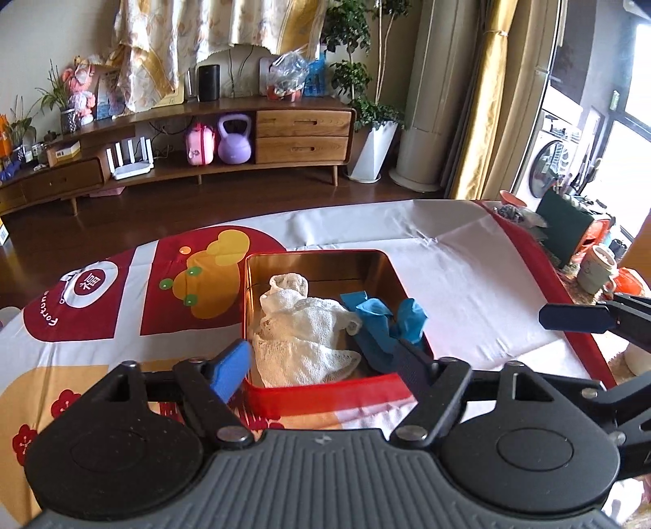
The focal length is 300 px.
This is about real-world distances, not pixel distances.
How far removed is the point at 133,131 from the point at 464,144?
1.80 m

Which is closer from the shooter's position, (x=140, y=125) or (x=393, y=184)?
(x=140, y=125)

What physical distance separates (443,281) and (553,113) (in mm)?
1828

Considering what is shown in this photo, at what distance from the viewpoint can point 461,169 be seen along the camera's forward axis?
1518mm

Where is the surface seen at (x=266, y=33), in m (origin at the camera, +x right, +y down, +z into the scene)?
(-0.283, -1.194, 1.177)

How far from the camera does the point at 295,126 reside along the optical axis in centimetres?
141.4

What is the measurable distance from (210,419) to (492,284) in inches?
19.65

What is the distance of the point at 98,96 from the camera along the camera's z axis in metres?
1.15

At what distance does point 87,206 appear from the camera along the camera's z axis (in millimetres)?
1370

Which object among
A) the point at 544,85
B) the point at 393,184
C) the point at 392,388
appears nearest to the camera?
the point at 392,388

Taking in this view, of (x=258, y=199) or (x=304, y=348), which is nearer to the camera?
(x=304, y=348)

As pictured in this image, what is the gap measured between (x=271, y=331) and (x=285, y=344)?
0.03 metres

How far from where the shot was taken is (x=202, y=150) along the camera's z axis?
1367 millimetres

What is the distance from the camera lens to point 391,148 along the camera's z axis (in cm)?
189.6

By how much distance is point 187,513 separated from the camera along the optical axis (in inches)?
1.36

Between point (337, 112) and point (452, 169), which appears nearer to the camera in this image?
point (337, 112)

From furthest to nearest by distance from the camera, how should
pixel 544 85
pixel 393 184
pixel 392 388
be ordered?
1. pixel 393 184
2. pixel 544 85
3. pixel 392 388

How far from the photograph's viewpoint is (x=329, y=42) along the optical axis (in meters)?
1.27

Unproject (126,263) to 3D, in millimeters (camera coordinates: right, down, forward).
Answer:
(-309, -12, 411)

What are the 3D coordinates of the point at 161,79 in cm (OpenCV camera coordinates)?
(-84.5, -100.4, 120.2)

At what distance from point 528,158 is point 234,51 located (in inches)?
72.70

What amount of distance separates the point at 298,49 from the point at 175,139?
868 millimetres

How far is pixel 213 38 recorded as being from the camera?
1146mm
